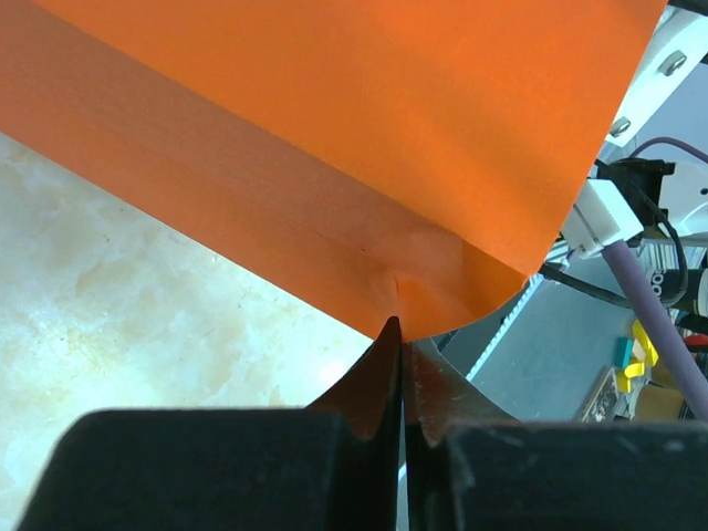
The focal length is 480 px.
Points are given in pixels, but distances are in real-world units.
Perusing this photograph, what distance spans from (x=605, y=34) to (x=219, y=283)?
0.274 meters

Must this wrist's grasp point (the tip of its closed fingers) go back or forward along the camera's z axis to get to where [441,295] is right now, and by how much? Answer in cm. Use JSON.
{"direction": "back", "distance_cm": 3.9}

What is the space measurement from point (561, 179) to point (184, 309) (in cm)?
26.6

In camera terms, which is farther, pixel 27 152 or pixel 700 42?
pixel 27 152

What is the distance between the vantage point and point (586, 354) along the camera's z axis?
0.694 metres

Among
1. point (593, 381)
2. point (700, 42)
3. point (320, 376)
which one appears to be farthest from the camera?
point (593, 381)

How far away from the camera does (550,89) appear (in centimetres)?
9.2

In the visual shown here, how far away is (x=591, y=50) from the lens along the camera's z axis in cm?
9.2

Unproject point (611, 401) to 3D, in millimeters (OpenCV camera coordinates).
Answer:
(434, 229, 763)

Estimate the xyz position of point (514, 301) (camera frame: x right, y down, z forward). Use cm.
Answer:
(19.0, 4.2, 54.7)

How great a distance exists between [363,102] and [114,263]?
0.234 m

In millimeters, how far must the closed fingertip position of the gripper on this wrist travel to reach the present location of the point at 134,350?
206

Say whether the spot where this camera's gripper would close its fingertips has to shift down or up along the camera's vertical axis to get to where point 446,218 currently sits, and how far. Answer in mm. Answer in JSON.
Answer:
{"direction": "up", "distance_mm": 28}

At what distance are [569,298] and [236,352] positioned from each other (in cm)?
48.7

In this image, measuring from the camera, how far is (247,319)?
33.7 centimetres

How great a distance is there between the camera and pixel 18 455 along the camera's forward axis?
262 millimetres

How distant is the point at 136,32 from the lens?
9.6 cm

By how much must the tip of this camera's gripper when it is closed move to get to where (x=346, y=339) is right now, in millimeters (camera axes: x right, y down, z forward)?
(-21, 41, 247)

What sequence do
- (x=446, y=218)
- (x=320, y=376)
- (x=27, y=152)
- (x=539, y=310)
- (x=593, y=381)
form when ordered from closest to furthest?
(x=446, y=218) → (x=27, y=152) → (x=320, y=376) → (x=539, y=310) → (x=593, y=381)

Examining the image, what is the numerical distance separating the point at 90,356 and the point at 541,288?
0.494 metres

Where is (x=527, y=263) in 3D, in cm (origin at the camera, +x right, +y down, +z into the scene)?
(3.3, 0.0, 8.9)

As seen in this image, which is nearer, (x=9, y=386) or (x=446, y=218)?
(x=446, y=218)

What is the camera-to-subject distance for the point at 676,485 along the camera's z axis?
28 mm

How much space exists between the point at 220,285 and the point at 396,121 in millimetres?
252

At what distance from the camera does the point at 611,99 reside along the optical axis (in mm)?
92

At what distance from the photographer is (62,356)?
0.886 ft

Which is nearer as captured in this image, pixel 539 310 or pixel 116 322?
pixel 116 322
